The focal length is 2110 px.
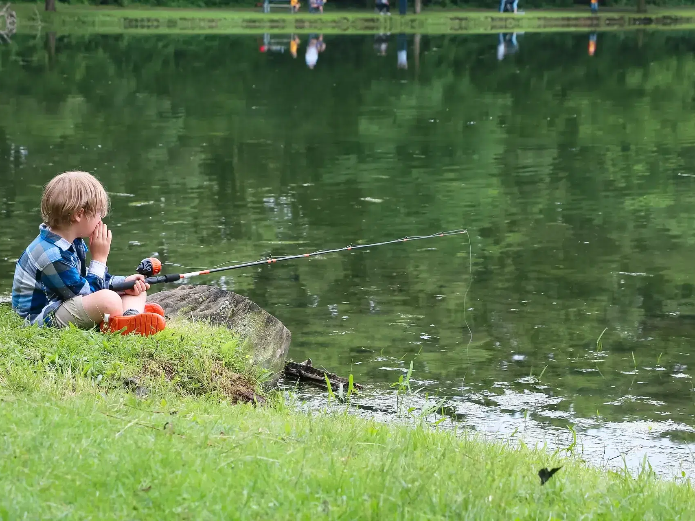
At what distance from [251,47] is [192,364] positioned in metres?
64.0

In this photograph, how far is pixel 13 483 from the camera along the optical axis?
7.02m

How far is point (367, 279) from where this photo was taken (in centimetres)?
1950

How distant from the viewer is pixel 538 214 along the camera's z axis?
84.0 feet

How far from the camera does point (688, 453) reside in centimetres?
1204

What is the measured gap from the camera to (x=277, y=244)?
22.4 metres

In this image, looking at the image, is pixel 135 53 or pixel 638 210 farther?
pixel 135 53

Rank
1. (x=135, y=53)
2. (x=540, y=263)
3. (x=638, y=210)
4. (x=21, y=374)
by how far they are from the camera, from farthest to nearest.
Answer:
(x=135, y=53) → (x=638, y=210) → (x=540, y=263) → (x=21, y=374)

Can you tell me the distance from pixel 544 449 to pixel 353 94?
41311mm

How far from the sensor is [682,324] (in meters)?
16.9

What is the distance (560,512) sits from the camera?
24.8 feet

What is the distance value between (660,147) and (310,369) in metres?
23.2

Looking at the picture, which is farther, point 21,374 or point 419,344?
point 419,344

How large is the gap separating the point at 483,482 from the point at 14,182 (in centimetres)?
2194

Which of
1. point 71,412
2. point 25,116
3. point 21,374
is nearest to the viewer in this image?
point 71,412

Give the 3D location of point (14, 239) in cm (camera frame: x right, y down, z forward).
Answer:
(-357, -22, 2255)

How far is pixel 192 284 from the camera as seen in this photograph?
19.3 m

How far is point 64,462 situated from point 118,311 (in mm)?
4602

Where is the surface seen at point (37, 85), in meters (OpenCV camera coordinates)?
(-7.72, -4.36, 52.54)

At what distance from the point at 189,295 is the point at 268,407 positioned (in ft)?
7.58

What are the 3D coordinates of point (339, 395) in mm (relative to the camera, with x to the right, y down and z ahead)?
(-47, 818, 12820)

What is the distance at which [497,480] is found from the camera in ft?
26.8

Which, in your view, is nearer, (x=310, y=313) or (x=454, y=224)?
(x=310, y=313)
